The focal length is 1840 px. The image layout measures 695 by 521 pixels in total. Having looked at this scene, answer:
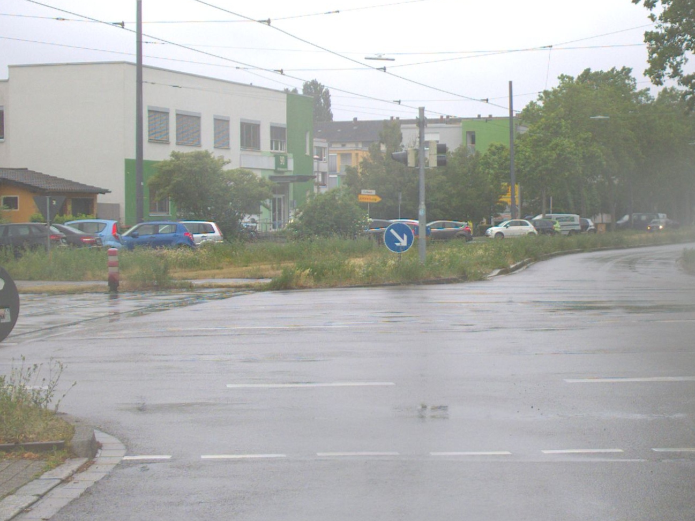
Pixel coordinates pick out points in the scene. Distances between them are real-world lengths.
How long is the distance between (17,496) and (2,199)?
59944mm

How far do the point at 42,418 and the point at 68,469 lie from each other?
52.1 inches

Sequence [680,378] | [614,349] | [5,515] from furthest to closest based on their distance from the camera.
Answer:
1. [614,349]
2. [680,378]
3. [5,515]

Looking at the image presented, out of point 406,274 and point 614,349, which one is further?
point 406,274

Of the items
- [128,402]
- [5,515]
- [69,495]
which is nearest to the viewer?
[5,515]

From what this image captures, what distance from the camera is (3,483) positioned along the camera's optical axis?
10.0m

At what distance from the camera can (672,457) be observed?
1123cm

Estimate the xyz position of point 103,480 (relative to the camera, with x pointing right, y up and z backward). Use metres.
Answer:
(-1.37, -1.23, -10.38)

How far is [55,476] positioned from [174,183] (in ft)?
225

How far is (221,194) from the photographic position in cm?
7830

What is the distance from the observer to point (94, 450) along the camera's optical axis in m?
10.9

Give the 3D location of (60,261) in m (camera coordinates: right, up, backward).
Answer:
(-6.52, -0.02, -41.92)

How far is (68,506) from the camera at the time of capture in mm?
9384

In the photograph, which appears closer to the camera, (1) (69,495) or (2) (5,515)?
(2) (5,515)

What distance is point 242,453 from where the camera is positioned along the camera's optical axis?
11381 mm

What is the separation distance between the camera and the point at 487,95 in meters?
35.7

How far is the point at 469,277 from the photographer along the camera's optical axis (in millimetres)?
36440

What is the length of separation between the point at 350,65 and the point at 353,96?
607mm

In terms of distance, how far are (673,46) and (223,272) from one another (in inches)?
747

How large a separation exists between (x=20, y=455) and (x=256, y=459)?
4.54 feet

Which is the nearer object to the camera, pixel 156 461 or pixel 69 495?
pixel 69 495

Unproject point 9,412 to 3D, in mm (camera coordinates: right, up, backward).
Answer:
(-2040, -907, -11133)

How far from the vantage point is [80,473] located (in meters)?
10.6
